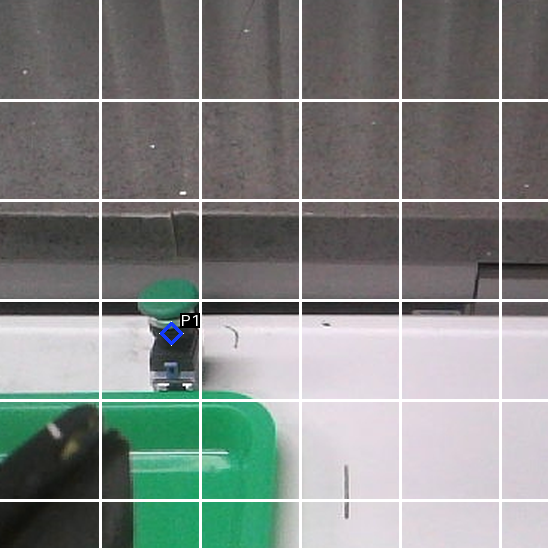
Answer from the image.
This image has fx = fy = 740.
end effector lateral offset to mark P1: left: 11.6 cm
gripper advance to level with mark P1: 32.6 cm
